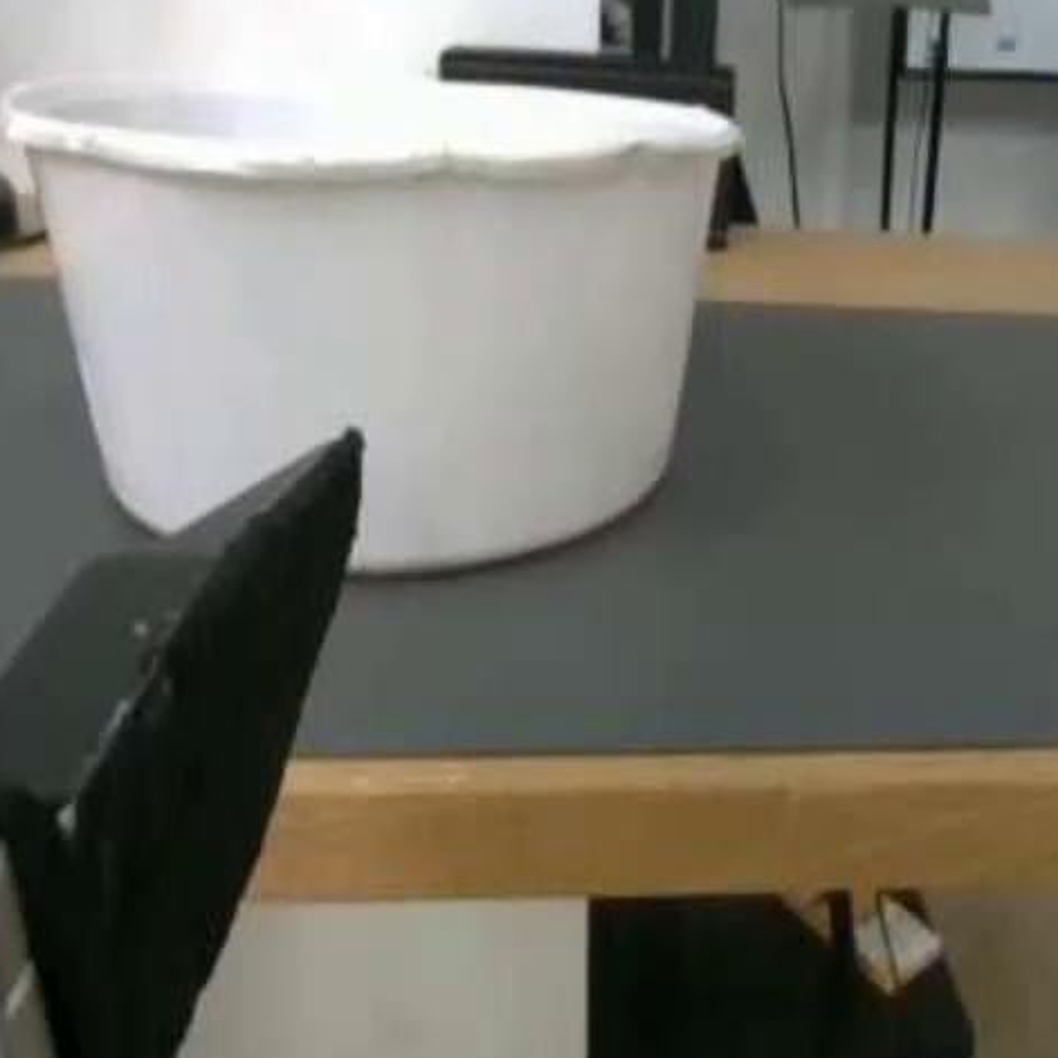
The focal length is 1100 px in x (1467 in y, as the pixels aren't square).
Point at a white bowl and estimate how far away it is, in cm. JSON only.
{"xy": [448, 270], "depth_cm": 28.5}
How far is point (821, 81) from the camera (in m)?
3.10
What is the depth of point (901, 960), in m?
1.34
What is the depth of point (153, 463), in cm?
31.0
